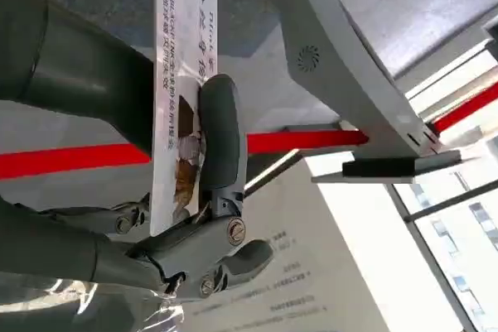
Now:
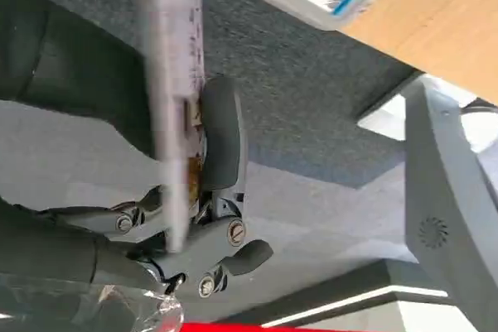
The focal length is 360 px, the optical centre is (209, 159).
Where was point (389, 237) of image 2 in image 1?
[286, 102]
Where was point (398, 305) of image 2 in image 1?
[306, 161]
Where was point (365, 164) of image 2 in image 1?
[250, 28]
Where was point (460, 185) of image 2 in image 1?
[322, 12]
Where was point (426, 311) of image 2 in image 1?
[327, 160]
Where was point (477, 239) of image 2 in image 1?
[340, 51]
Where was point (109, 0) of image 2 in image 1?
out of view
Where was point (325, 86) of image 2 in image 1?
out of view
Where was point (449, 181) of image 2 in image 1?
[313, 9]
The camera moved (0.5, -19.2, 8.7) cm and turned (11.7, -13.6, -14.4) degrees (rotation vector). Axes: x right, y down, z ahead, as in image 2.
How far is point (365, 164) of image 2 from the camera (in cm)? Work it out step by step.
Match in image 1: (250, 28)
Lens distortion: small
Without the rotation = (250, 28) rotated by (-11.7, 13.6, 14.4) degrees = (359, 125)
Disparity in y = 125 - 164 = -39 px
Pixels from centre = 125 - 159 = -34 px
Depth = (focal length * move down - pixels from centre * move ahead) / disparity = (360 * (-19.2) - (-34) * 8.7) / (-39) = (-6912 - (-295.8)) / (-39) = -6616.2 / (-39) = 169.6 cm
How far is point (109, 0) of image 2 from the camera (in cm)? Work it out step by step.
Match in image 1: out of view, so can't triangulate
Estimated depth ~ 98.3 cm
